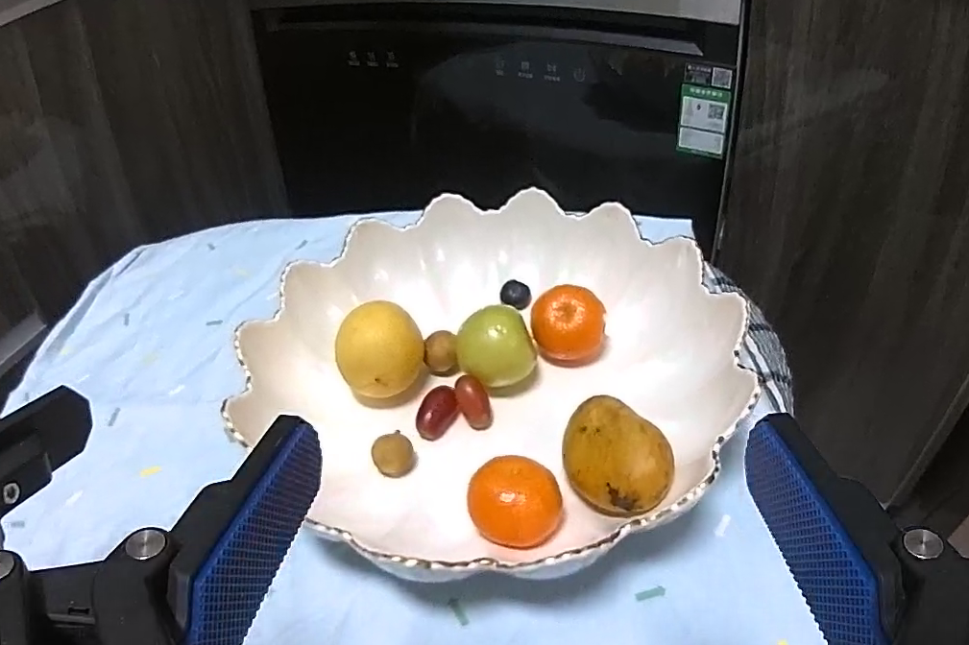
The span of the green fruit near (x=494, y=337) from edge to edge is 4.4 cm.
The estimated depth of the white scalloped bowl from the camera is 35.2 cm.
